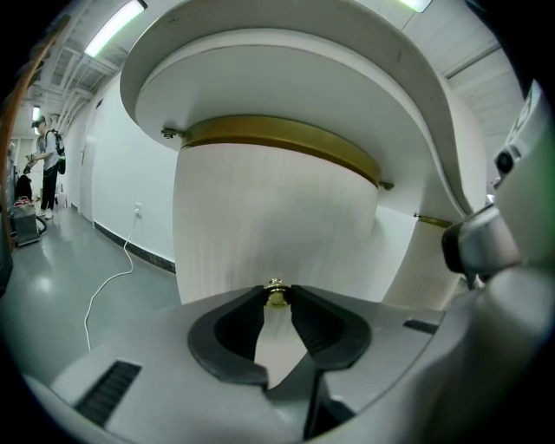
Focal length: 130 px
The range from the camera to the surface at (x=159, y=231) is 78 cm.
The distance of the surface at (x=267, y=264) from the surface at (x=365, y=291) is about 70 cm.
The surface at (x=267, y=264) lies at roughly 12 cm from the camera.
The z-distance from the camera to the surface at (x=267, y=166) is 10 cm.
